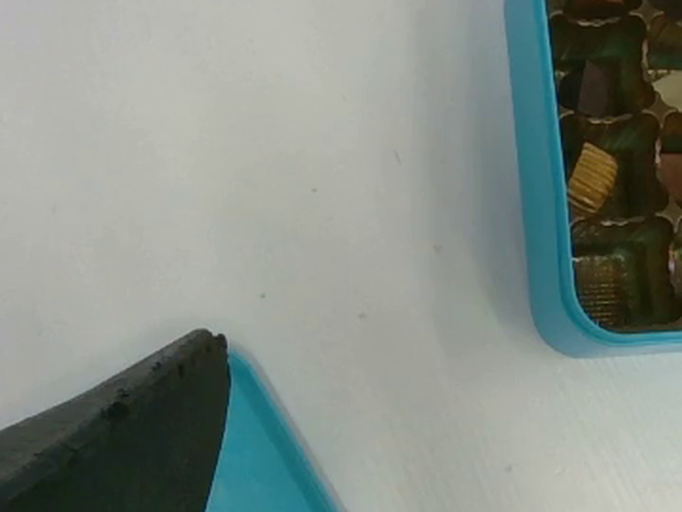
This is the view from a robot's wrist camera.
What's the camera depth reading for point (288, 488) (centimetres)? Digits only.
33.0
What's the length of the vector from point (319, 198) to point (675, 325) (centimetres)? Digits only.
15.7
does point (241, 473) exceed 20 cm in distance from the camera
yes
How far would I have to move to get from point (241, 473) to point (665, 346) in a straight line (centimetres)? Digits only.
17.2
Please compare point (319, 198) and point (675, 325) and say which is nearer to the camera.
point (675, 325)
Out of point (665, 346) and point (10, 357), which one is the farther away?
point (10, 357)
What depth would a depth sensor at the camera report for point (74, 437) (centimetres)? Digits only.
10.0
